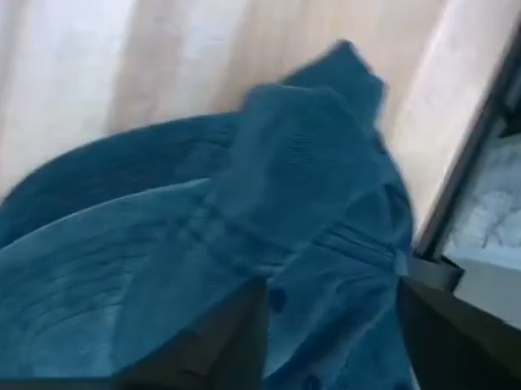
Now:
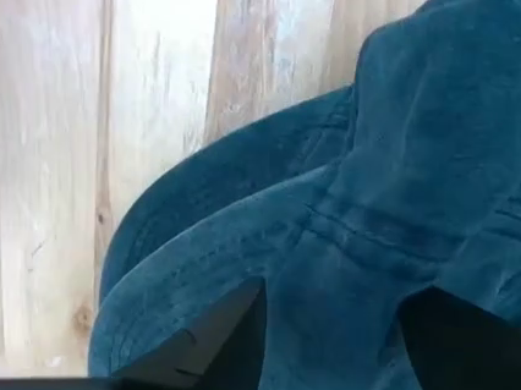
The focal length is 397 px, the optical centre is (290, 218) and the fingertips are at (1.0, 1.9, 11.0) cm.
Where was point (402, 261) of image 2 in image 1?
[245, 262]
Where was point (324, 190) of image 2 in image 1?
[201, 199]
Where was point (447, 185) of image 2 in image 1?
[285, 213]
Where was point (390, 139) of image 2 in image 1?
[253, 172]
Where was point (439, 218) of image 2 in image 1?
[276, 235]
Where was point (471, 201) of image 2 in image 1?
[301, 226]
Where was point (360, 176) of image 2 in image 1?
[227, 194]
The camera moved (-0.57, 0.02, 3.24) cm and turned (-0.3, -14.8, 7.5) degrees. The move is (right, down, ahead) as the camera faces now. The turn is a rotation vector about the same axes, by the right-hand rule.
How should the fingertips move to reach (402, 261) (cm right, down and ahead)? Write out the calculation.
Same point in image 1: (245, 262)
Lens distortion: small
With the camera's turn undone = (245, 262) rotated by (0.3, 14.8, -7.5) degrees = (354, 259)
Parallax in x = 354 - 402 = -48 px
Pixels from centre = 354 - 290 = 64 px
Depth = (focal length * move right - pixels from centre * move ahead) / parallax = (397 * (-0.57) - 64 * 3.24) / (-48) = (-226.29 - 207.36) / (-48) = -433.65 / (-48) = 9.0 cm
Right of the camera = (x - centre x) * depth / focal length = (402 - 290) * 9.0 / 397 = 2.5 cm
Down from the camera = (y - centre y) * depth / focal length = (261 - 218) * 9.0 / 397 = 1.0 cm
From the fingertips = (right, down, depth) - fingertips = (2.5, 1.0, 9.0) - (1.0, 1.9, 11.0) = (1.5, -0.9, -2.0) cm
Is that point where the fingertips would close? maybe
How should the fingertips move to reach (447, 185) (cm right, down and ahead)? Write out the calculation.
Same point in image 1: (285, 213)
Lens distortion: small
With the camera's turn undone = (285, 213) rotated by (0.3, 14.8, -7.5) degrees = (388, 205)
Parallax in x = 388 - 447 = -59 px
Pixels from centre = 388 - 290 = 98 px
Depth = (focal length * move right - pixels from centre * move ahead) / parallax = (397 * (-0.57) - 98 * 3.24) / (-59) = (-226.29 - 317.52) / (-59) = -543.81 / (-59) = 9.2 cm
Right of the camera = (x - centre x) * depth / focal length = (447 - 290) * 9.2 / 397 = 3.6 cm
Down from the camera = (y - centre y) * depth / focal length = (185 - 218) * 9.2 / 397 = -0.8 cm
From the fingertips = (right, down, depth) - fingertips = (3.6, -0.8, 9.2) - (1.0, 1.9, 11.0) = (2.6, -2.7, -1.8) cm
Is that point where the fingertips would close? no
